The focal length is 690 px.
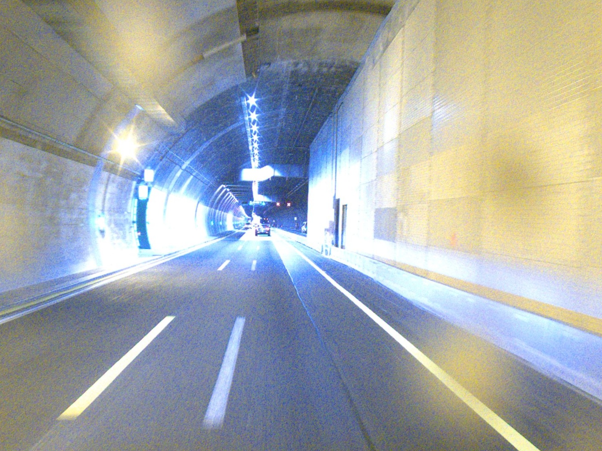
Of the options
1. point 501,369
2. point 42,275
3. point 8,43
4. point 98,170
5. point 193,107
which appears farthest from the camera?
point 193,107

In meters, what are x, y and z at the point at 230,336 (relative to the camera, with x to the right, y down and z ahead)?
(-0.97, 1.44, 9.37)

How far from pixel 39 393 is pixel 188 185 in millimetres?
42366

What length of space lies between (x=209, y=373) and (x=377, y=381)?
170cm

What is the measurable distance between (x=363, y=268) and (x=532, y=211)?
12.0 meters

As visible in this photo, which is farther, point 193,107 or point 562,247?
point 193,107

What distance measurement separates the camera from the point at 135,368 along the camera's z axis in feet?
23.8

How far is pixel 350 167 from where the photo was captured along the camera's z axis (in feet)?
106

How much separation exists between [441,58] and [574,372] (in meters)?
10.4

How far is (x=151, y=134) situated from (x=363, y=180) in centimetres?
855

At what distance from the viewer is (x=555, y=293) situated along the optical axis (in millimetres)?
9277

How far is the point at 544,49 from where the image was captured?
9905mm

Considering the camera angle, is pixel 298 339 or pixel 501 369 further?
pixel 298 339

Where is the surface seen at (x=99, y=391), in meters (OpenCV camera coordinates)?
(-1.84, 1.45, 6.25)

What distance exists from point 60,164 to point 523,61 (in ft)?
39.1

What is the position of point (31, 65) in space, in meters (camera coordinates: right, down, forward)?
(-5.20, -2.95, 13.13)

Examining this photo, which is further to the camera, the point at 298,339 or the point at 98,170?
the point at 98,170

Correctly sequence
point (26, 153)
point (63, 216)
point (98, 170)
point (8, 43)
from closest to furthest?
point (8, 43), point (26, 153), point (63, 216), point (98, 170)

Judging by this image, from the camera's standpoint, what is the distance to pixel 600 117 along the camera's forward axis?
818cm

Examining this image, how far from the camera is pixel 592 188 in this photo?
8.32m

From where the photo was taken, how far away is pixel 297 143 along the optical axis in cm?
5914

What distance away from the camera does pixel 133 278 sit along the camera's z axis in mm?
18667

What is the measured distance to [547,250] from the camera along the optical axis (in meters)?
9.58
